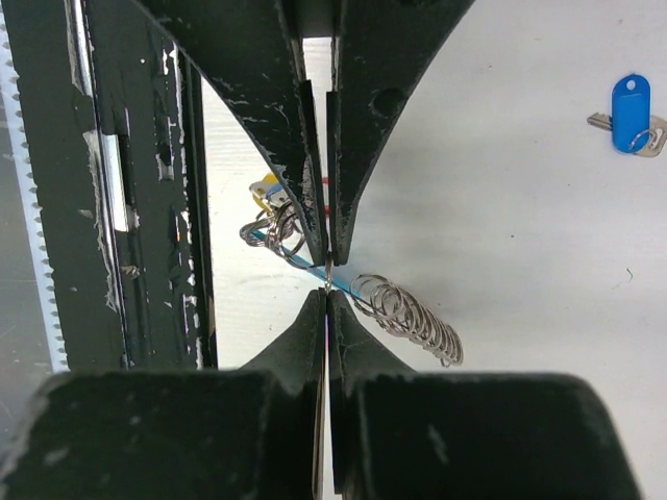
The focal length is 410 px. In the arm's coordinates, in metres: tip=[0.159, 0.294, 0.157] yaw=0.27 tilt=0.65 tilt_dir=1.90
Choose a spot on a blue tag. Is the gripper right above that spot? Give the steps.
Blue tag: at (631, 94)
Where the gripper would land: (339, 226)
Offset right in the image ≈ 0.186 m
Offset up in the image ≈ 0.088 m
Image right, in the arm's axes = (cos(yaw), sin(yaw)) = (cos(0.27), sin(0.27)) = (0.964, 0.267)
Image up, in the arm's axes = (-sin(yaw), cos(yaw)) = (-0.267, 0.964)
Move = offset right * image right + offset up * image up = 0.186 * (0.964, 0.267) + 0.088 * (-0.267, 0.964) = (0.156, 0.134) m
New position = tip + move = (0.159, 0.294) + (0.156, 0.134) = (0.315, 0.428) m
Length of the move = sqrt(0.156^2 + 0.134^2) = 0.206 m
Lined up (within 0.02 m)? 0.206 >= 0.02, so no
